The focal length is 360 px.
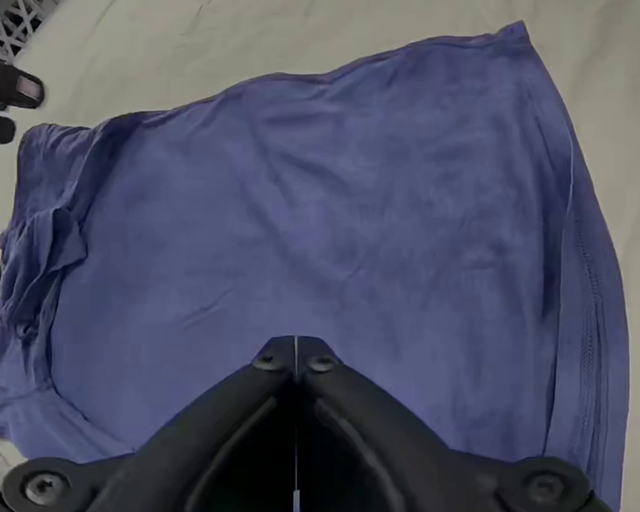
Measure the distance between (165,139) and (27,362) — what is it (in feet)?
0.81

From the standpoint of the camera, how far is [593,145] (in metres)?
0.17

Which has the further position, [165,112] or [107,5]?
[107,5]

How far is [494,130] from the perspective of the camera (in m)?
0.20

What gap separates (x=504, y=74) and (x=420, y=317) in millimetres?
174

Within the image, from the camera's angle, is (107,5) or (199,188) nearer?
(199,188)

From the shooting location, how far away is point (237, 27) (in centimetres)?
33.8

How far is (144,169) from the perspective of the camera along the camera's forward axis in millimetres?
293

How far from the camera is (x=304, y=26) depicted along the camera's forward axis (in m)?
0.30

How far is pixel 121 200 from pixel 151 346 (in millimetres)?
144

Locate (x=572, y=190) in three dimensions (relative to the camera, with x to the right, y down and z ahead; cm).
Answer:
(14.3, -2.9, 17.1)

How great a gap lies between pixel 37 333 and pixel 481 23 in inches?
18.17

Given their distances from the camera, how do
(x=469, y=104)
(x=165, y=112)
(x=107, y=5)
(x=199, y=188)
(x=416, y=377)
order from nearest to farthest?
1. (x=416, y=377)
2. (x=469, y=104)
3. (x=199, y=188)
4. (x=165, y=112)
5. (x=107, y=5)

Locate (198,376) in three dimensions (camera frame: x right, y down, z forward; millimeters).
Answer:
(-71, 75, 206)

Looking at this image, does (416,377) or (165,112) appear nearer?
(416,377)

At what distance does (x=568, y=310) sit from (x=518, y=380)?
0.04 metres

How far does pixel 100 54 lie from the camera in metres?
0.46

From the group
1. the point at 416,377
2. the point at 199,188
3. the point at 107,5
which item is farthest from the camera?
the point at 107,5

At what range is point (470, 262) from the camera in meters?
0.18

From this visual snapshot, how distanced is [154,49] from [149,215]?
27.8 cm

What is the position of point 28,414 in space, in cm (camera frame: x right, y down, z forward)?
(-24.5, 15.5, 23.2)

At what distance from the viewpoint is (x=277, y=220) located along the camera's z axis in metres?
0.23

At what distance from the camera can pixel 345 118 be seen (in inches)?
9.42
